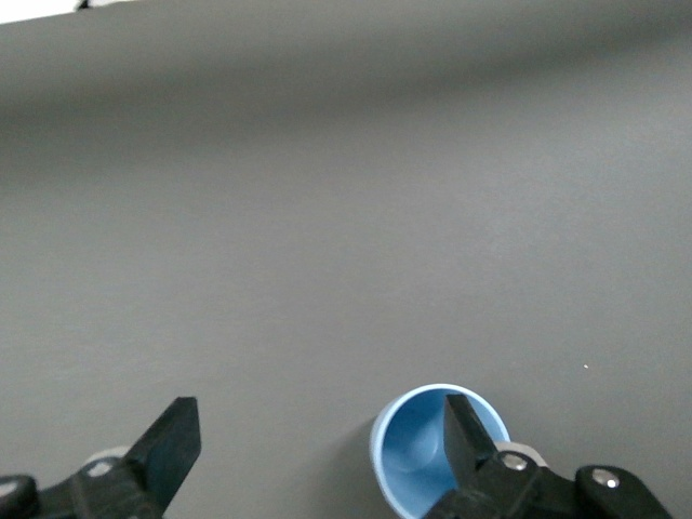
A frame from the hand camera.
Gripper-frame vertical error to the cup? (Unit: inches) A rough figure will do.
4 inches down
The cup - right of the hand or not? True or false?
True
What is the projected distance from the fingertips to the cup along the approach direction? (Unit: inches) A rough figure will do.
Approx. 6 inches
